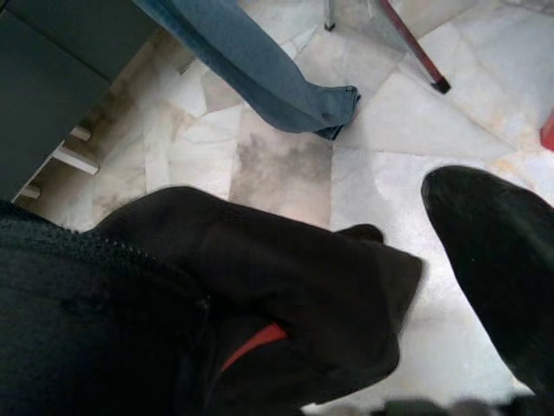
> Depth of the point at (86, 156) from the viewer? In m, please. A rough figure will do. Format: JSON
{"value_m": 1.22}
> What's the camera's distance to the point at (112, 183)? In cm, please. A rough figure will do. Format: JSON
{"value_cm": 118}
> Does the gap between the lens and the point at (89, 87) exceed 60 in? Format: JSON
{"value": false}
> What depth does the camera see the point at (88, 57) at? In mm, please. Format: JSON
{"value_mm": 951}
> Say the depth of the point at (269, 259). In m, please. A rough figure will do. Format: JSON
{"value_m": 0.09}
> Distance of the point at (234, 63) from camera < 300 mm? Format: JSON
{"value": false}
